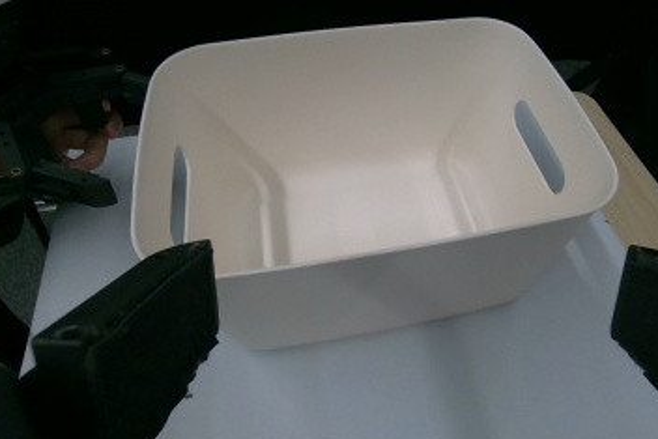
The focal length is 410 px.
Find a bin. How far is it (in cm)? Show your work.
Pixel: (389, 288)
Opposite edges: (132, 210), (605, 150)
Apparent size = √((605 − 132)² + (210 − 150)²) = 477 px
Physical size ≈ 25.9 cm
Distance from the camera = focal length × physical size / apparent size = 410 × 25.9 / 477 = 22.3 cm
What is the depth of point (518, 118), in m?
0.335
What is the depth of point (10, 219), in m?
0.332
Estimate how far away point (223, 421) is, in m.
0.285
